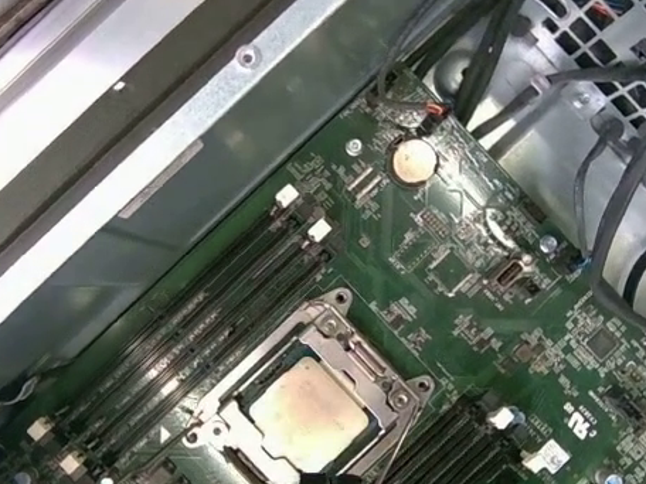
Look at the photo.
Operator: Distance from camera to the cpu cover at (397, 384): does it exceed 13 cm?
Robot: yes
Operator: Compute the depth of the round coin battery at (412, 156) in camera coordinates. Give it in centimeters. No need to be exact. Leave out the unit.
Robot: 26
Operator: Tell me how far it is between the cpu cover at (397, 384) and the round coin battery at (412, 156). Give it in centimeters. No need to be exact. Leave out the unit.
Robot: 10
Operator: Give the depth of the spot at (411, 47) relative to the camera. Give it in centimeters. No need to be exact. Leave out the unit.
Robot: 27
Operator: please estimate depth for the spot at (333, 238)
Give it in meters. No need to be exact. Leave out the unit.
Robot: 0.25
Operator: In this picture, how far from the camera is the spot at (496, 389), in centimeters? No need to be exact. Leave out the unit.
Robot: 26
